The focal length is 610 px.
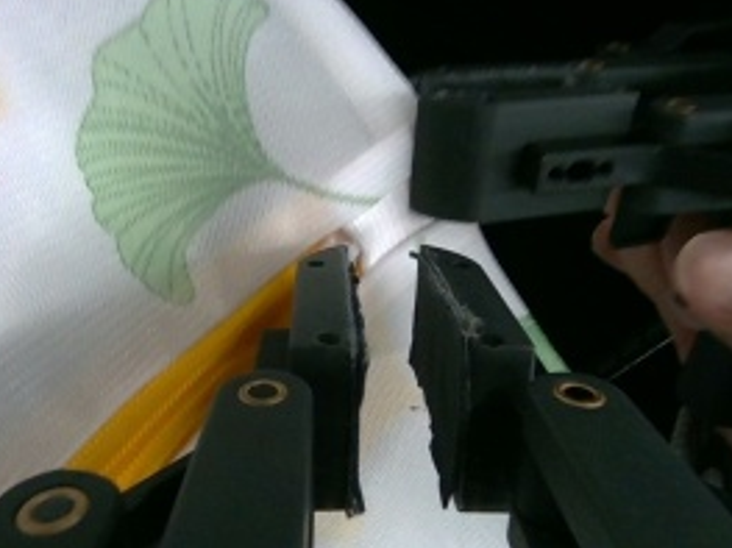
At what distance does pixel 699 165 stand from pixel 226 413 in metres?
0.120

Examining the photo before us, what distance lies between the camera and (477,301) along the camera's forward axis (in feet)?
0.289

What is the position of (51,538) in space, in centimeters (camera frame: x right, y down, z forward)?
(-2.8, 2.3, 5.1)

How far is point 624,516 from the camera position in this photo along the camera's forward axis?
53 millimetres

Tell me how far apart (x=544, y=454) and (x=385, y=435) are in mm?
89

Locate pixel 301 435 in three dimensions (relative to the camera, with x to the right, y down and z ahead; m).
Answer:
(-0.007, 0.017, 0.065)

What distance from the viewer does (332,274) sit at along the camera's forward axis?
10.8 centimetres

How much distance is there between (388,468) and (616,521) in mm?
103

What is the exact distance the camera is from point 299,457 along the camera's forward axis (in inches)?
2.42

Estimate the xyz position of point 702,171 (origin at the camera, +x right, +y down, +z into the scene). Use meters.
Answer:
(0.074, -0.023, 0.137)

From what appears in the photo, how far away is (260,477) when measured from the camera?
0.059m

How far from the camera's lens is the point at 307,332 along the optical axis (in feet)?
0.275

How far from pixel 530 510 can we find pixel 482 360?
0.018 metres

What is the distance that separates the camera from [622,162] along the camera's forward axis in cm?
13.9

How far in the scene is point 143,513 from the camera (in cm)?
6.4

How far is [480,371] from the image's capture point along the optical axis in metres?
0.076
